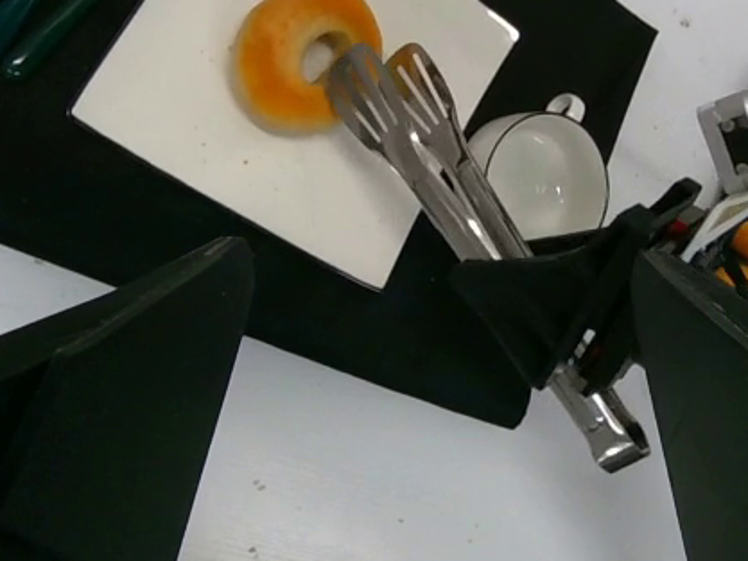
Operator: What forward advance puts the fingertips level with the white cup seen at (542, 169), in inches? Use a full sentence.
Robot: The axial distance from the jaws to the white cup seen at (542, 169) is 10.0 in.
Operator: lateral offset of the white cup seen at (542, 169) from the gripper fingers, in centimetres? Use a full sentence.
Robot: The lateral shift required before the jaws line up with the white cup seen at (542, 169) is 6.0 cm to the right.
